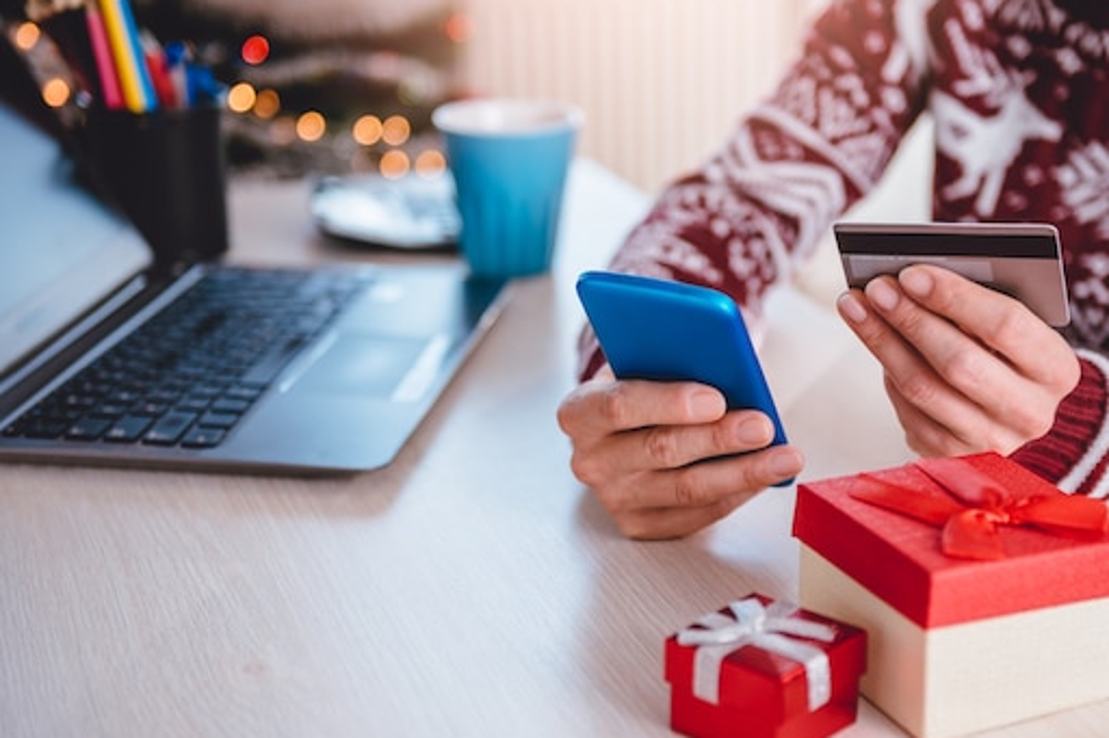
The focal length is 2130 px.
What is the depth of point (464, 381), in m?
1.094
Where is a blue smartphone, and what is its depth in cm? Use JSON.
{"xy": [676, 336], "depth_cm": 85.4}
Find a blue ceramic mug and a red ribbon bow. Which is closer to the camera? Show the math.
Blue ceramic mug: pixel (507, 178), depth ≈ 125.3 cm
Red ribbon bow: pixel (980, 507), depth ≈ 77.3 cm
Comparison: 77.3 < 125.3
Closer: red ribbon bow
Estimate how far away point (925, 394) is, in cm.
90.1
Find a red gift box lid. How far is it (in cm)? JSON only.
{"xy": [951, 578], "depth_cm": 73.4}
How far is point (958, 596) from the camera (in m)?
0.739
